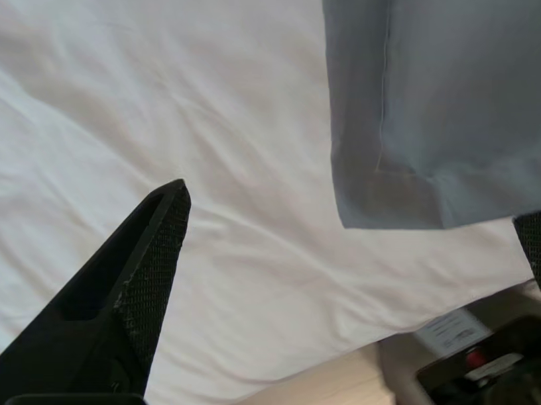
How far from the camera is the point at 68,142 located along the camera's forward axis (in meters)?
0.321

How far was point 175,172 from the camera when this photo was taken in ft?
0.966

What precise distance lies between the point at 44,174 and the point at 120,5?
15.7cm

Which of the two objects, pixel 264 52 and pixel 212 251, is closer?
pixel 264 52

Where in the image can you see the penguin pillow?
(524, 84)

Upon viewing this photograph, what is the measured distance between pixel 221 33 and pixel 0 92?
0.182m

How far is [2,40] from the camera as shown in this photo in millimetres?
298

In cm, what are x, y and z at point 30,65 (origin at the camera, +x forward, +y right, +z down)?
(29.9, -15.5, -9.0)

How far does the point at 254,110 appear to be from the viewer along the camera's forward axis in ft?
0.819

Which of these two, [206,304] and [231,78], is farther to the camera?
[206,304]

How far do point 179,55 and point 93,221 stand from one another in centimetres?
16.5

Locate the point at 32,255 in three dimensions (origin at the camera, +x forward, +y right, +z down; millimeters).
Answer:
(406, -211, 48)

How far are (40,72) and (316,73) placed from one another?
0.623 feet

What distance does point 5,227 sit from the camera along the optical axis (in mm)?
402

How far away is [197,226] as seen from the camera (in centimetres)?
31.2

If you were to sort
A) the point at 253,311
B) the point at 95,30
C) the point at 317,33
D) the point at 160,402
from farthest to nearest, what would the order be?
the point at 160,402
the point at 253,311
the point at 95,30
the point at 317,33

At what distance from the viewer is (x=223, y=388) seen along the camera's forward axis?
1.366 ft

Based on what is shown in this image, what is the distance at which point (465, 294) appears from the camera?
0.266 meters
